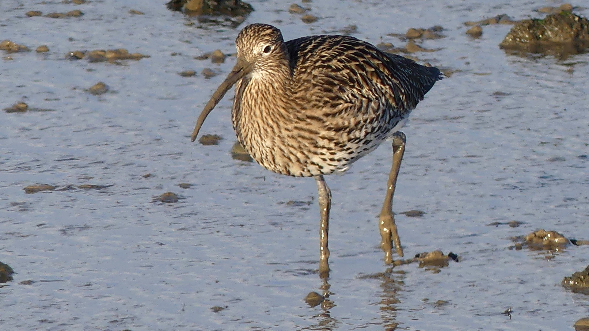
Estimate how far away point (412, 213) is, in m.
7.879
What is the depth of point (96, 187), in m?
8.398
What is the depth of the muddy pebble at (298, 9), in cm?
1328.9
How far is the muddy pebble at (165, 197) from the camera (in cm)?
818.0
